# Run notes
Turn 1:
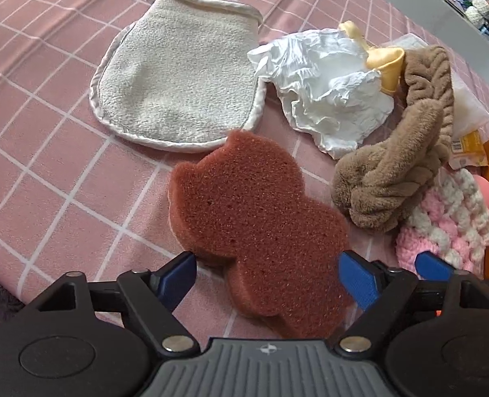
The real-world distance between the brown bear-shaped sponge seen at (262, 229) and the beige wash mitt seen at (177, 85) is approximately 11.9 cm.
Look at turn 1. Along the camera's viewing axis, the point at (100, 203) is 16.3 cm out.
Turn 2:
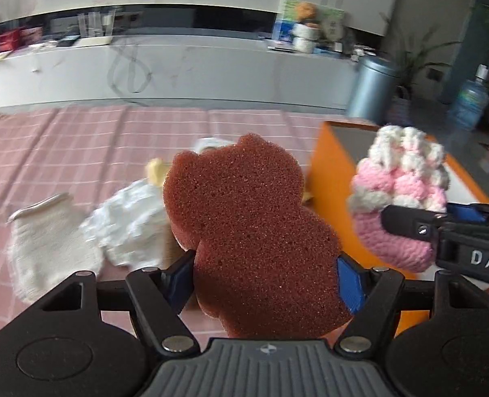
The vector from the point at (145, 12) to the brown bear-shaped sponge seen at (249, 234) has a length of 171.2 cm.
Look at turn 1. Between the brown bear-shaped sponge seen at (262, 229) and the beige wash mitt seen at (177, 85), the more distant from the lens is the beige wash mitt.
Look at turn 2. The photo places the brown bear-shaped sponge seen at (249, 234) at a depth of 13.3 cm.
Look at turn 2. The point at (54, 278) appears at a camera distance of 28.2 cm.
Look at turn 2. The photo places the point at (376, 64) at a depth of 135.1 cm.
